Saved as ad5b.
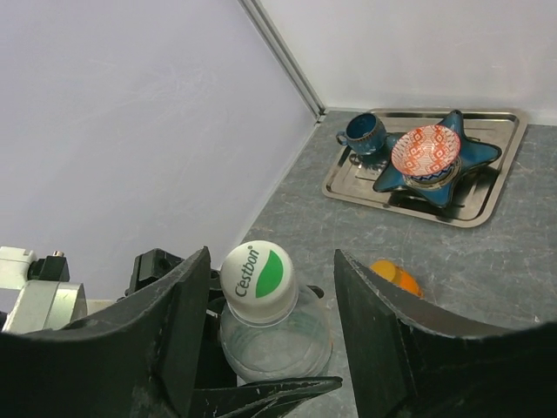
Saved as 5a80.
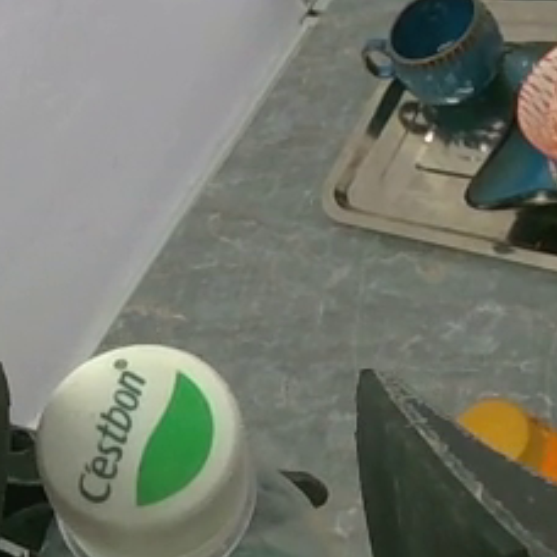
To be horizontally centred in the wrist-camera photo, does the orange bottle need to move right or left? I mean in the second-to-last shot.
left
